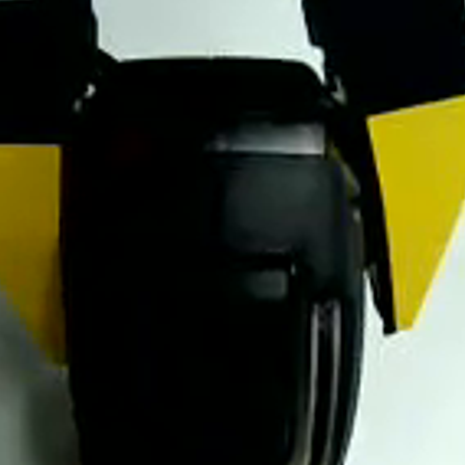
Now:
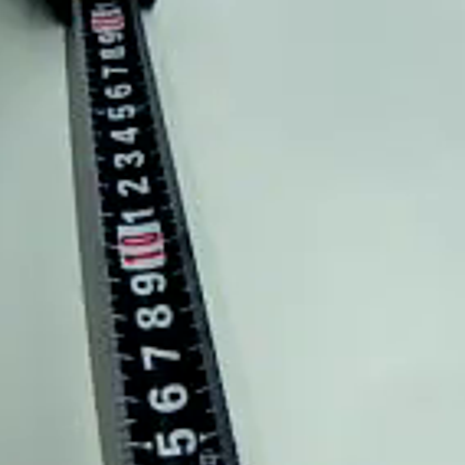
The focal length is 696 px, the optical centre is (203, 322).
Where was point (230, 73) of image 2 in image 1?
out of view
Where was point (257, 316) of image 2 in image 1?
out of view
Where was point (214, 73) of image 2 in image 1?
out of view
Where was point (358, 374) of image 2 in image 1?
out of view
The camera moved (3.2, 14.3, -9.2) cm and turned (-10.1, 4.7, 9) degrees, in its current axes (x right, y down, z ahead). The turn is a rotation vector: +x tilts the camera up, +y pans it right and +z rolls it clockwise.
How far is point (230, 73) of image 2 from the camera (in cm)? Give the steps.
In image 1: out of view, so can't triangulate
Depth by eye ≈ 21.4 cm
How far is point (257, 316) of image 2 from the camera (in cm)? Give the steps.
In image 1: out of view, so can't triangulate
Depth by eye ≈ 16.7 cm
